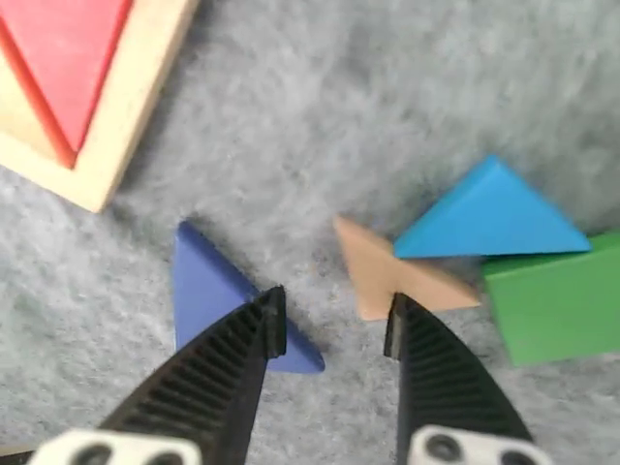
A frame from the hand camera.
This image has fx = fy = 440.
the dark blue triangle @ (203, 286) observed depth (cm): 12.5
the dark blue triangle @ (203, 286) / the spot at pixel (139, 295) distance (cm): 2.9
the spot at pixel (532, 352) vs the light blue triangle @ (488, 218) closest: light blue triangle @ (488, 218)
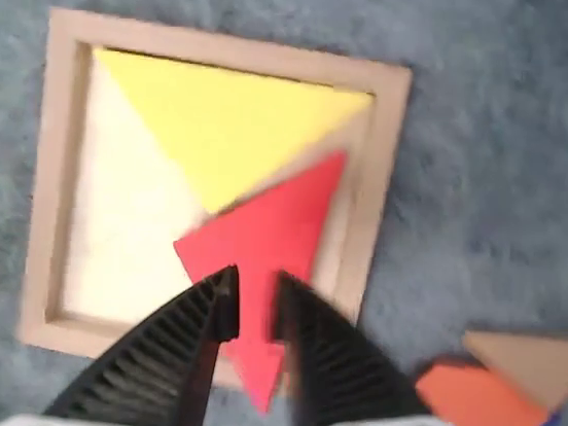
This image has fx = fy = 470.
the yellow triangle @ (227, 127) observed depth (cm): 16.2
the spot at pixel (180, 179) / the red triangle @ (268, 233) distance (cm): 3.8
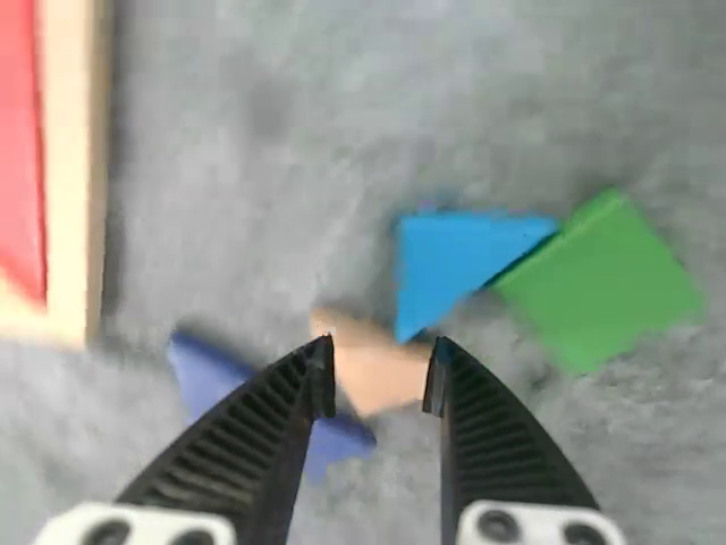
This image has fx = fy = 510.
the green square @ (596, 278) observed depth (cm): 11.9
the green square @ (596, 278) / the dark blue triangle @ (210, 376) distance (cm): 9.8
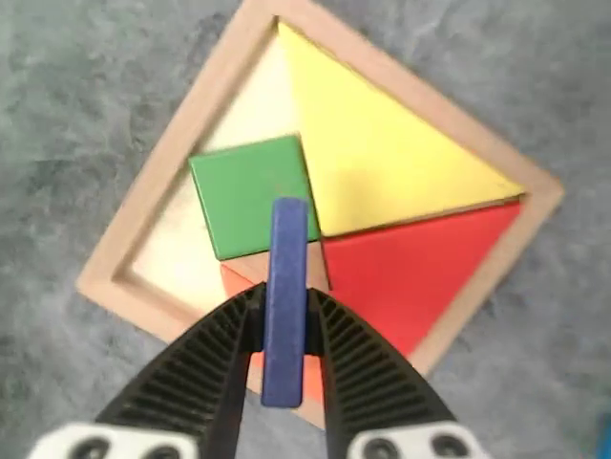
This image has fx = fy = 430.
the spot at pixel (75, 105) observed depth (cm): 15.0
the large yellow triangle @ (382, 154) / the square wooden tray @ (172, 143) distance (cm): 7.0
